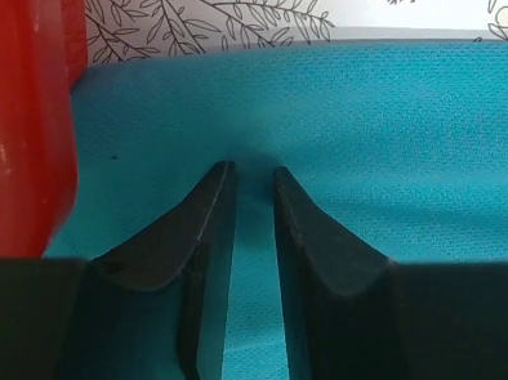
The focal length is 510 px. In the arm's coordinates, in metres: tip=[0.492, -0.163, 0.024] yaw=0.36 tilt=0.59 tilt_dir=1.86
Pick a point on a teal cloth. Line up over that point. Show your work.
Teal cloth: pixel (450, 152)
Where the gripper would land: (250, 176)
Error right in the image ~ 0.059 m
Error up in the image ~ 0.007 m
Image right, in the arm's axes = (cos(yaw), sin(yaw)) = (cos(0.36), sin(0.36)) = (0.936, 0.352)
Image up, in the arm's axes = (-sin(yaw), cos(yaw)) = (-0.352, 0.936)
Move = error right * image right + error up * image up = 0.059 * (0.936, 0.352) + 0.007 * (-0.352, 0.936) = (0.053, 0.027) m
Goal = tip + move = (0.492, -0.163) + (0.053, 0.027) = (0.545, -0.136) m
Distance to move = sqrt(0.053**2 + 0.027**2) = 0.059 m
Lined up before the move (within 0.02 m)? 0.059 >= 0.02, so no
